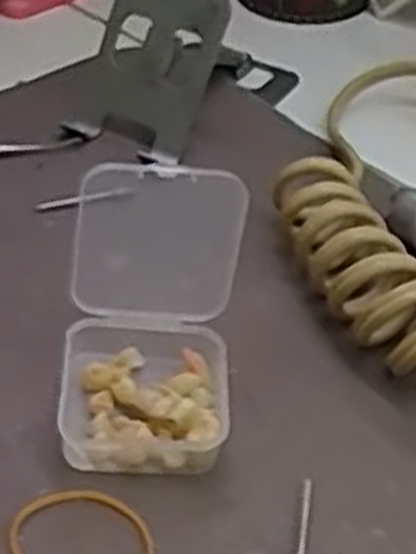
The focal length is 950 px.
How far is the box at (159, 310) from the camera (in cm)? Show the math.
Edges: (163, 166), (140, 473)
Physical size ≈ 10.2 cm
Size in the image = √((163 − 140)² + (473 − 166)²) = 308 px
Depth = focal length × physical size ÷ size in the image = 950 × 10.2 ÷ 308 = 31.5 cm
